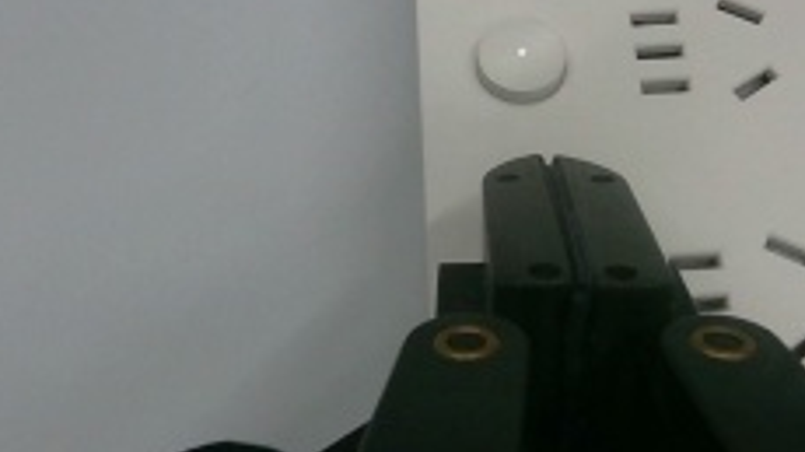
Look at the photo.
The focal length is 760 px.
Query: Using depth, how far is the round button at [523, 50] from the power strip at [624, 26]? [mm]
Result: Approx. 18 mm.
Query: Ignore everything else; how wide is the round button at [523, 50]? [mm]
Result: Approx. 14 mm.
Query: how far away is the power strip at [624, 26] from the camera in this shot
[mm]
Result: Approx. 125 mm.
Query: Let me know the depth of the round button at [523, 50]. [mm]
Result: Approx. 121 mm.
